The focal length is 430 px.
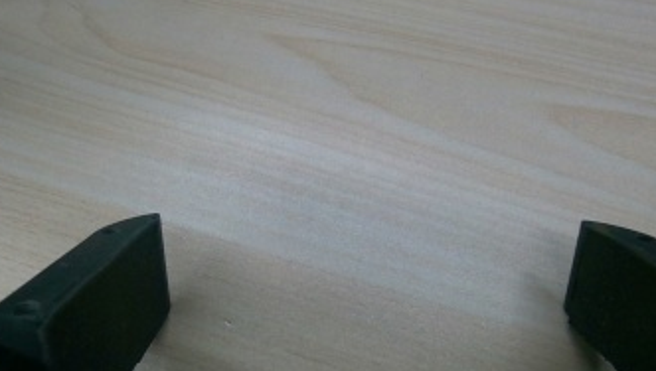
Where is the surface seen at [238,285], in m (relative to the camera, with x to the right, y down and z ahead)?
(-0.017, 0.019, 0.079)

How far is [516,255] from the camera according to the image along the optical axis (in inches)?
3.27

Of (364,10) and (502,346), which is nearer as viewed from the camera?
(502,346)

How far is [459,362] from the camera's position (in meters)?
0.072

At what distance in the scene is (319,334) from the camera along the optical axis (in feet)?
0.245

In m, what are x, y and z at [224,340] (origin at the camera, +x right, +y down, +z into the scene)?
(-0.018, 0.027, 0.074)

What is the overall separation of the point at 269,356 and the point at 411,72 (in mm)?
75

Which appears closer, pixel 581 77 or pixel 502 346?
pixel 502 346

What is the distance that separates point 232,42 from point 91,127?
0.041 meters

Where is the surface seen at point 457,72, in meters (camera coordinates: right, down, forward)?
(0.032, -0.028, 0.109)

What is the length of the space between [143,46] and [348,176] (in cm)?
6.6

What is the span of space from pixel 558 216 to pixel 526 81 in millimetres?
37

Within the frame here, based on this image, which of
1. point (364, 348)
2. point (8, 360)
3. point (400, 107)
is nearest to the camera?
point (8, 360)

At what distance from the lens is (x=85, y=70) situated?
10.8 cm

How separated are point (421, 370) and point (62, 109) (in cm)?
9.7

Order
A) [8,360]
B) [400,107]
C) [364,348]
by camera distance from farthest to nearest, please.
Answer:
[400,107]
[364,348]
[8,360]

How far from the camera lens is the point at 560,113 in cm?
10.2

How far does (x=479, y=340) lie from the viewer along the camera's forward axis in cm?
7.4

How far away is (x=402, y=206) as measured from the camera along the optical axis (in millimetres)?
88

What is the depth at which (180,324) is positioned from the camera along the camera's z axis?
0.247ft

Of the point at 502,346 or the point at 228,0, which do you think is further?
the point at 228,0

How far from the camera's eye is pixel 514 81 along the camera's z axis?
0.351 ft

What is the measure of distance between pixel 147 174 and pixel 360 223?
47 mm
